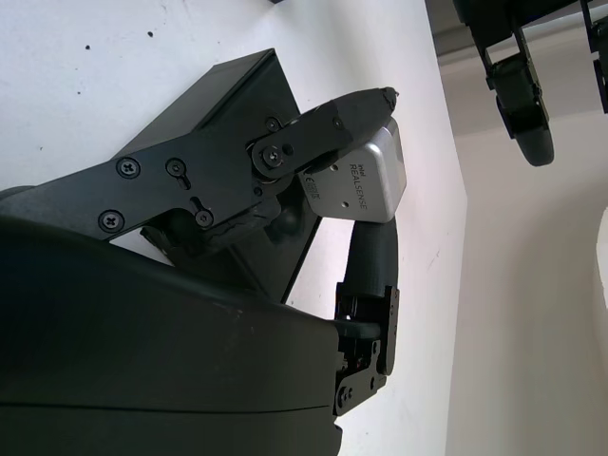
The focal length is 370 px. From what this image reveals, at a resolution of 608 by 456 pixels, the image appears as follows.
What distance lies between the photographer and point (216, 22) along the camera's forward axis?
0.192 m

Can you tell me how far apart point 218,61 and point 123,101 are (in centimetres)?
6.5

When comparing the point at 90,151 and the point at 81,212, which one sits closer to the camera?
the point at 81,212

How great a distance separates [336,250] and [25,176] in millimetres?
199

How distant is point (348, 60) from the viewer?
0.328 meters

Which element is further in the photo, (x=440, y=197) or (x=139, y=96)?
(x=440, y=197)

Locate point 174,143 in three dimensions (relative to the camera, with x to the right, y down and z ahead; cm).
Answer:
(-2.8, -1.7, 7.6)

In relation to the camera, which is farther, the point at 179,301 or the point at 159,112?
the point at 159,112

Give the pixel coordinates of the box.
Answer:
[227,96]

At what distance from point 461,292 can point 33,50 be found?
2.296 ft

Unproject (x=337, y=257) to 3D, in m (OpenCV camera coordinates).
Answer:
(0.019, 0.022, 0.279)

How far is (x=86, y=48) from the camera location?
13.6cm

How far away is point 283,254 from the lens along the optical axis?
6.23 inches

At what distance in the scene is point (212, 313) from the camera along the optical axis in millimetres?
65

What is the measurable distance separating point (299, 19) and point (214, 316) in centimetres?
25.6

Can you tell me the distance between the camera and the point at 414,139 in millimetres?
482

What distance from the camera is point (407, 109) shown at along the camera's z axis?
46.5cm

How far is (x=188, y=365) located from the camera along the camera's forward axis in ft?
0.201
